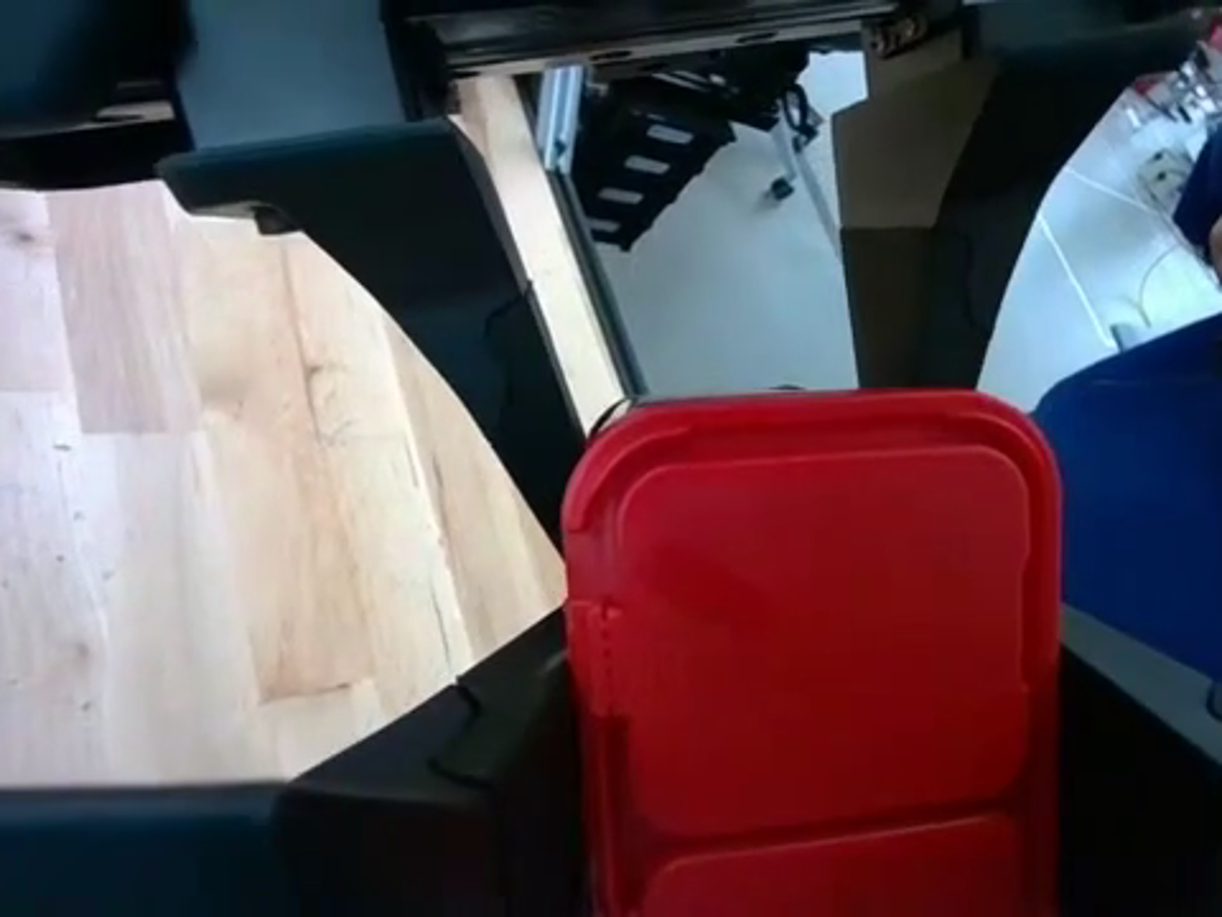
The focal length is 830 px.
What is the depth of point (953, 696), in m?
0.075
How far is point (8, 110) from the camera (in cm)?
7.3
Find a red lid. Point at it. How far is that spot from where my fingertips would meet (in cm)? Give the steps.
Where the fingertips would meet: at (811, 610), depth ~ 11.0 cm
Red lid: at (805, 612), depth ~ 7.3 cm
Ahead = object depth - fingertip depth = 7.3 - 11.0 = -3.7 cm
Right of the fingertips ~ -0.4 cm
Down from the fingertips ~ -0.6 cm
Straight-line distance = sqrt(ahead**2 + right**2 + down**2) = sqrt((-3.7)**2 + (-0.4)**2 + (-0.6)**2) = 3.8 cm
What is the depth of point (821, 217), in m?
2.608
